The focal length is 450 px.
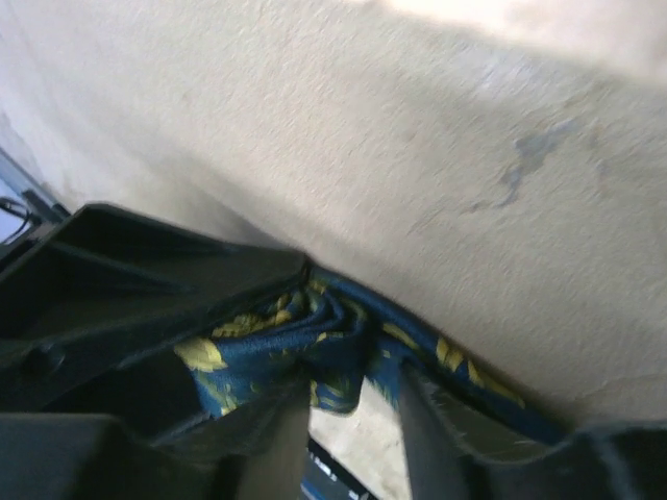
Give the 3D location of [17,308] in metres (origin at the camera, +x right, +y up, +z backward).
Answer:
(-0.093, -0.017, -0.137)

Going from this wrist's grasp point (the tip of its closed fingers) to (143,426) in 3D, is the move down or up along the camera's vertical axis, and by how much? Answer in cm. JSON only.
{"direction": "down", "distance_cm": 2.6}

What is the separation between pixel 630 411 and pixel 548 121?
2.72 inches

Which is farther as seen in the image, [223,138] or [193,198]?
[193,198]

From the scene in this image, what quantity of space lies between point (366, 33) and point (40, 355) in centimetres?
11.2

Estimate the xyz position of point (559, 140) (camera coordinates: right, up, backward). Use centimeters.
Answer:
(4.0, 1.9, -7.8)

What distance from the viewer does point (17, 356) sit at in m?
0.115

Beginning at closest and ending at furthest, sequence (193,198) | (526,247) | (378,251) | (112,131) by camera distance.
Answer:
1. (526,247)
2. (378,251)
3. (193,198)
4. (112,131)

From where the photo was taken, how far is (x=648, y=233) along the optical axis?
0.075 meters

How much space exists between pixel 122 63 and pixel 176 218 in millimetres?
80

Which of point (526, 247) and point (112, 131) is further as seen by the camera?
point (112, 131)

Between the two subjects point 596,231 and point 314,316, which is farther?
point 314,316

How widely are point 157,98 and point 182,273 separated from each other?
0.244 feet

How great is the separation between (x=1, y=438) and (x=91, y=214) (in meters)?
0.145

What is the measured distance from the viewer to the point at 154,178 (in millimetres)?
231

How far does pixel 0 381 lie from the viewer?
0.372ft

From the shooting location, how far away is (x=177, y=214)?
23.6cm

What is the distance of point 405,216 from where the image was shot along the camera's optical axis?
0.116 metres

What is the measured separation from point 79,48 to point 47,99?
10.3 centimetres

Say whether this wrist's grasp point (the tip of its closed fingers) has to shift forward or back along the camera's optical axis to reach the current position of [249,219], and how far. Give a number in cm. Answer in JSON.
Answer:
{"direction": "forward", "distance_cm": 3.5}

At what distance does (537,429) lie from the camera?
115 millimetres

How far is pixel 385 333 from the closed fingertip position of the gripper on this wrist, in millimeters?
16

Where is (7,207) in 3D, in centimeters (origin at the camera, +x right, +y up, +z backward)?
(-35.5, 4.6, -50.9)

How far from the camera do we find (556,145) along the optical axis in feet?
0.258

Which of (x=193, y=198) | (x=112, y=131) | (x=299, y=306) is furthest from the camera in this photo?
(x=112, y=131)

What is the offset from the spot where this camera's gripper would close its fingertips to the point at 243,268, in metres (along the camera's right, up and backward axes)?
(-0.036, 0.032, -0.010)

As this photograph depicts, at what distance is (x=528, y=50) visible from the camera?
74 millimetres
